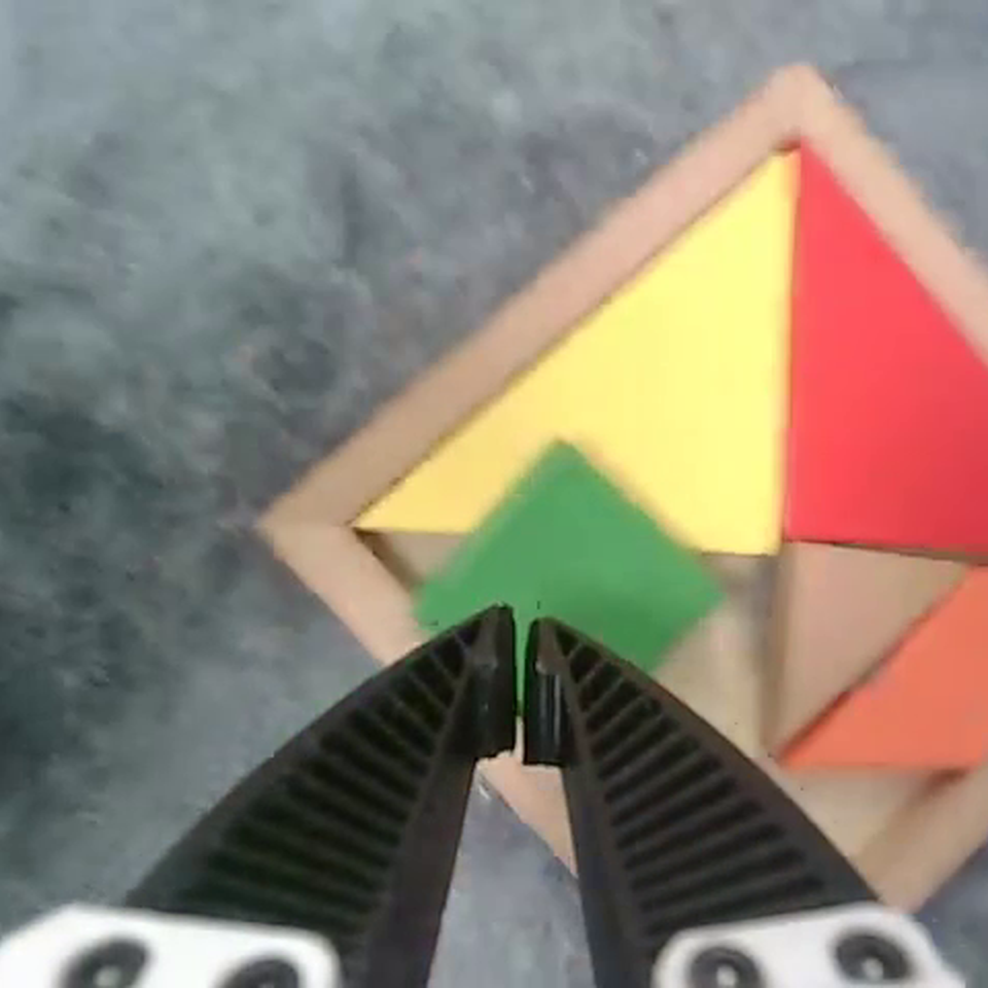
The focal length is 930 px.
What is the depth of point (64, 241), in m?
0.153
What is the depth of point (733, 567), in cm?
16.3
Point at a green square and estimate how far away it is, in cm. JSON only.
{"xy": [567, 558], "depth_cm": 15.2}
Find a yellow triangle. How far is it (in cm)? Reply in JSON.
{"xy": [632, 371], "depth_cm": 15.6}
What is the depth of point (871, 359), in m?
0.161
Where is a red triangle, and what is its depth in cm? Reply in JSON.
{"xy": [900, 412], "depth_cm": 16.2}
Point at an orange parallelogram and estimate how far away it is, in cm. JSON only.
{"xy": [982, 667], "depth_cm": 16.2}
